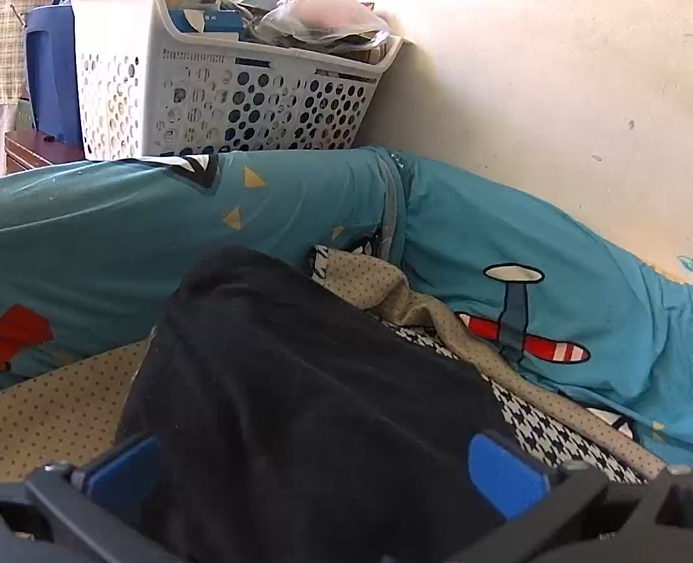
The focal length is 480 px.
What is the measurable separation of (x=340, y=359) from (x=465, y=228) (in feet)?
1.034

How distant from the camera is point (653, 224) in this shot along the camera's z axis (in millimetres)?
489

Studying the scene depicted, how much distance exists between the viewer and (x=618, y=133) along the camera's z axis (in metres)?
0.495

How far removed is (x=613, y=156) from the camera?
505 mm

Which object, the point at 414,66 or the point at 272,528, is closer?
the point at 272,528

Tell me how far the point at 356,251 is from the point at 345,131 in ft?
0.672

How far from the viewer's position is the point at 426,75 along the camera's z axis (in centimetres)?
63.4

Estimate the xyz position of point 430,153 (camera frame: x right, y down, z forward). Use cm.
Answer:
(12.0, -18.3, 65.7)

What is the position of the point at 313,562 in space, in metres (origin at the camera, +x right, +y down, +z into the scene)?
(-0.013, 0.122, 0.183)

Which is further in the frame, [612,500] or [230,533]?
[230,533]

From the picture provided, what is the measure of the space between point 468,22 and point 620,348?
1.508 feet

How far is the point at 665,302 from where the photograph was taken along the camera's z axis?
16.70 inches

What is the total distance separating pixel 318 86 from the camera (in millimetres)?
551

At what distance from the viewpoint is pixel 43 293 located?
27.6 cm

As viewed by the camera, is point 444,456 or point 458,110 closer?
point 444,456

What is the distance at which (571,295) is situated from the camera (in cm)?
48.1

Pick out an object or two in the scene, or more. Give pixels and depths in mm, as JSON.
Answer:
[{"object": "folded dark navy garment", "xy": [304, 396], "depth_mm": 251}, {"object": "teal cartoon-print bolster", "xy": [49, 269], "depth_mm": 274}, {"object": "white laundry basket", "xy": [228, 83], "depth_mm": 449}]

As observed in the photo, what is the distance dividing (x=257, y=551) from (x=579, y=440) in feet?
1.221
